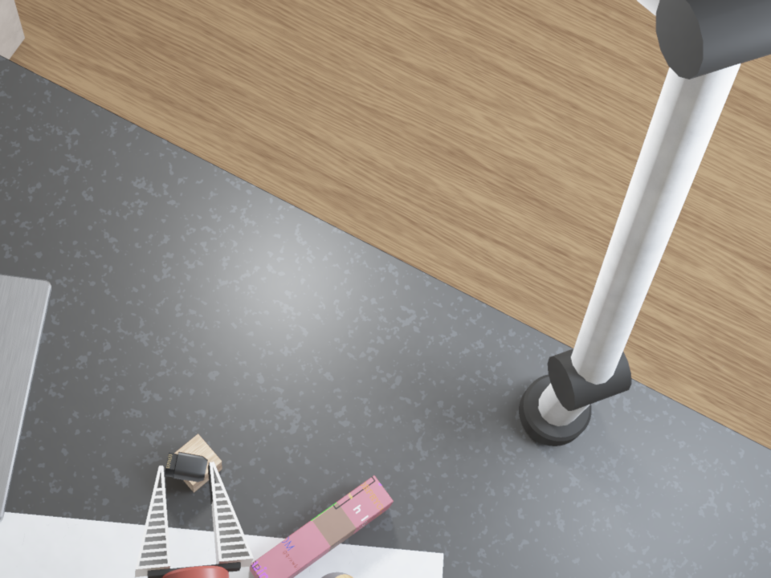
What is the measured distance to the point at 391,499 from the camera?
4.882 ft

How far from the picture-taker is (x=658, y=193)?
1094mm

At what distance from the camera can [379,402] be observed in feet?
5.169

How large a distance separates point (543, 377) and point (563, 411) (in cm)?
8.7

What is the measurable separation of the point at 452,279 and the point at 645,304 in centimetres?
40.5

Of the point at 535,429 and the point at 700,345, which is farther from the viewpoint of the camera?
the point at 700,345

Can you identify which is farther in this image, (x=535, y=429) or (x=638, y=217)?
(x=535, y=429)

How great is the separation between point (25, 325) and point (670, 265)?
4.948ft

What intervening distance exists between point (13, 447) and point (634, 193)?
0.810 meters

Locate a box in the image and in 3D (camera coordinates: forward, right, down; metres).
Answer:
(324, 532), at (1.465, -0.072, 0.286)

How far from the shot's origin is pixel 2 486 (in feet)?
4.834

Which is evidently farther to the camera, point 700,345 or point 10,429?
point 700,345

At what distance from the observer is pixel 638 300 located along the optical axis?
1.252m

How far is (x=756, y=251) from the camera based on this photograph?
266.4 centimetres

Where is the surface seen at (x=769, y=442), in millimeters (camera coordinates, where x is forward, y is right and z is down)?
(2516, 773, 310)

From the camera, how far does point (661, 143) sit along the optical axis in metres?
1.045

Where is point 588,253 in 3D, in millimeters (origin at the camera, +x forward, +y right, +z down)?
(2617, 424, -75)

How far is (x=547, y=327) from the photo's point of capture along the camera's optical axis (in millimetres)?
2548
